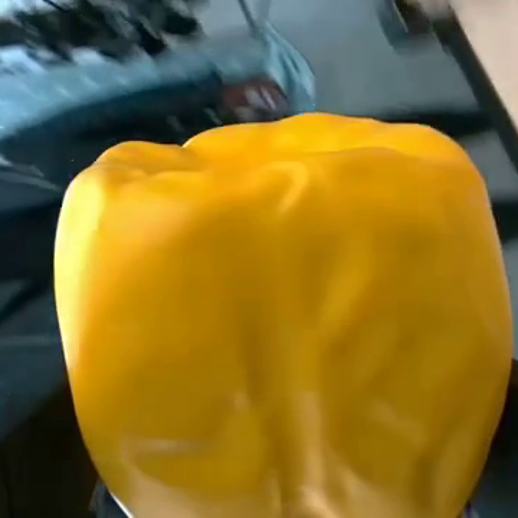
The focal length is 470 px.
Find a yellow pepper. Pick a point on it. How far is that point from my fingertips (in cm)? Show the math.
Where the fingertips would meet: pixel (275, 340), depth ≈ 10.9 cm
Yellow pepper: pixel (284, 301), depth ≈ 6.3 cm
Ahead = object depth - fingertip depth = 6.3 - 10.9 = -4.6 cm
Right of the fingertips ≈ -0.3 cm
Down from the fingertips ≈ -1.3 cm
Distance = √(ahead² + right² + down²) = √((-4.6)² + (-0.3)² + (-1.3)²) = 4.8 cm
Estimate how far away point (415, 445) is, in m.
0.07
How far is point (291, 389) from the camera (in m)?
0.06
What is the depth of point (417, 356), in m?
0.07
